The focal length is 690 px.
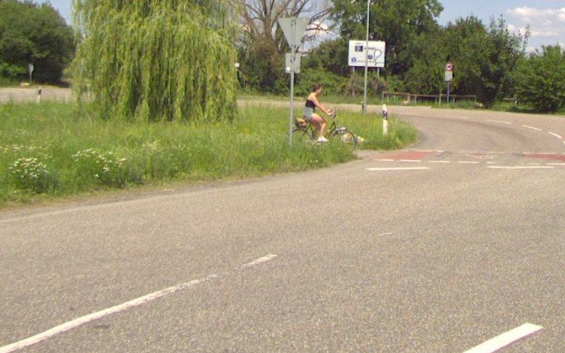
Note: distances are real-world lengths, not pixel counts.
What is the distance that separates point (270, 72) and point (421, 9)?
16896mm

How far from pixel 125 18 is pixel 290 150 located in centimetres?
1436

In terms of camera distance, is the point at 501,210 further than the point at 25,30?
No

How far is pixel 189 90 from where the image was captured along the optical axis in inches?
1054

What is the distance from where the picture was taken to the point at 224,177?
484 inches

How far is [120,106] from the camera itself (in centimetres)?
2531

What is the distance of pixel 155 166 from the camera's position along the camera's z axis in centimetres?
1177

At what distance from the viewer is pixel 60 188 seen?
996 cm

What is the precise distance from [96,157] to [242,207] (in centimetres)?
289

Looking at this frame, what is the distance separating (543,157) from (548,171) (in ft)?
11.5

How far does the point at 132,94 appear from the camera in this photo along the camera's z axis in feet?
86.8

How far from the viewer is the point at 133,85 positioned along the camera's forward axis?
87.2 ft

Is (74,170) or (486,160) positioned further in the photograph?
(486,160)

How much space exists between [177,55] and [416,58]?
47221 millimetres

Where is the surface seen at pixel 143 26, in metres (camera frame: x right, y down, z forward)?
(-5.26, -5.45, 25.54)

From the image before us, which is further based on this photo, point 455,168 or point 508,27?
point 508,27

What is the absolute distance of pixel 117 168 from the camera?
35.4 ft

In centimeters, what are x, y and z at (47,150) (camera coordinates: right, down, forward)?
(-378, -40, 1109)

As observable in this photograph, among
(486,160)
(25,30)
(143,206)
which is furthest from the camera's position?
(25,30)

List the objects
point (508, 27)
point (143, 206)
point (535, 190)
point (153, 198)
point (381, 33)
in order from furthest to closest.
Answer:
point (381, 33)
point (508, 27)
point (535, 190)
point (153, 198)
point (143, 206)

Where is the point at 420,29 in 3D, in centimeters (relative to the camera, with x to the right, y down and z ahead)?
(1447, -1487, 7177)

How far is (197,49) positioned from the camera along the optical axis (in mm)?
26367

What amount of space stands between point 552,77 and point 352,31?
30.1 meters
